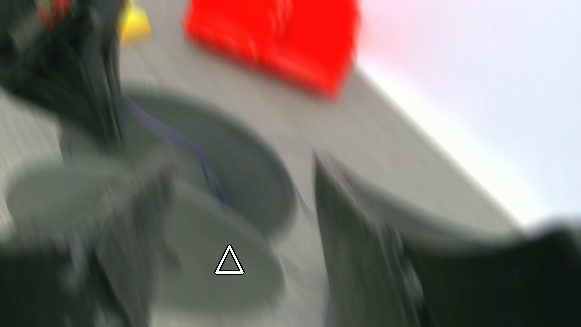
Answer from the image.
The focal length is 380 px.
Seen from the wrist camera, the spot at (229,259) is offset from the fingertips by 1 centimetre left.
